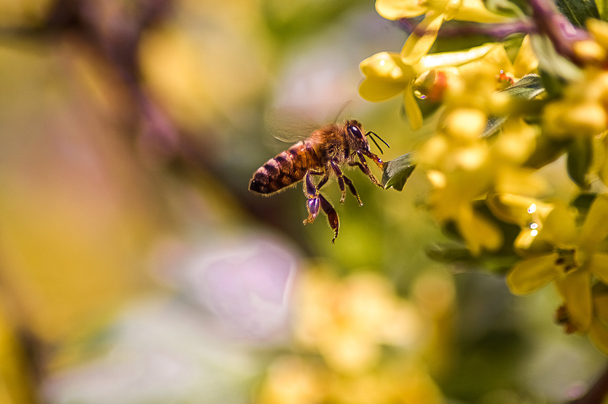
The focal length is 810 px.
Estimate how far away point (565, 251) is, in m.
0.073
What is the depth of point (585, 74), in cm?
6.5
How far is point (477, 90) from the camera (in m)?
0.066
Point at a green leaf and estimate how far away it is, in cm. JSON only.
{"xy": [471, 260], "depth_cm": 8.4}
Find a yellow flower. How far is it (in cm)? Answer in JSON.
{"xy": [406, 75], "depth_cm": 7.5}
